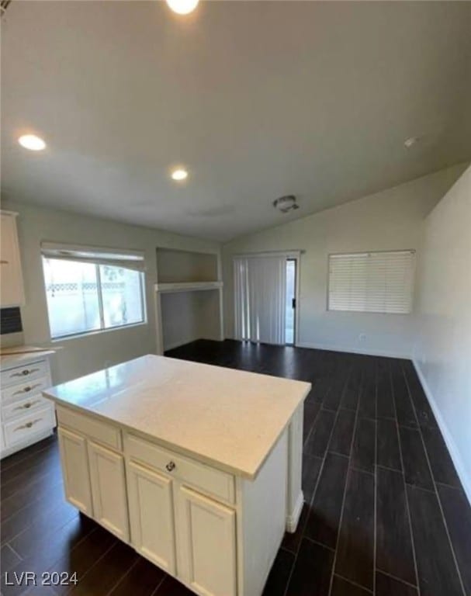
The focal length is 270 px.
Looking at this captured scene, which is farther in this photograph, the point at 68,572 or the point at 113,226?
the point at 113,226

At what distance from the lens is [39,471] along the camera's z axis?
2.14 meters

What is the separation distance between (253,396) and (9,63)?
2.07m

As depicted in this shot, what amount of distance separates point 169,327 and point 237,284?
1770mm

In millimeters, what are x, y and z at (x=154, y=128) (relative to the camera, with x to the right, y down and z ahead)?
(-586, -1218, 1921)

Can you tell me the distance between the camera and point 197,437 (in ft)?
3.71

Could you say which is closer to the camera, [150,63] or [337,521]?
[150,63]

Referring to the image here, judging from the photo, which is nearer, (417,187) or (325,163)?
(325,163)

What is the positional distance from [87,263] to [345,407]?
3.61 meters

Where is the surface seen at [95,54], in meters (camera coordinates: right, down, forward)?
(-0.68, -1.18, 1.30)

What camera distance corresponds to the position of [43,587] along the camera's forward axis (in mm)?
1341

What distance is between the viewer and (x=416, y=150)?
123 inches

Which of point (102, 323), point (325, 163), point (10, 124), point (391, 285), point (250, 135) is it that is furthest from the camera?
point (391, 285)

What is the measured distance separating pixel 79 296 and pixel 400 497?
3780 millimetres

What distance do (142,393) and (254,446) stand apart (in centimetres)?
81

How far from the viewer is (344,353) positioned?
496 cm

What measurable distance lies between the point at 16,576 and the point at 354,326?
497cm

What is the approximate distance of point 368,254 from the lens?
15.5 ft

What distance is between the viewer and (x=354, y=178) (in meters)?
3.66

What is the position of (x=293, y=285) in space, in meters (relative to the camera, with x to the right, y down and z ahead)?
(1.19, -0.25, 5.47)

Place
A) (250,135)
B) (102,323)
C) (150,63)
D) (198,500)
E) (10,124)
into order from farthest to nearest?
(102,323)
(250,135)
(10,124)
(150,63)
(198,500)

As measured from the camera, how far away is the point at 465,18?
1.45 metres

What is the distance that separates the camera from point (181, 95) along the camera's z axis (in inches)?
65.1
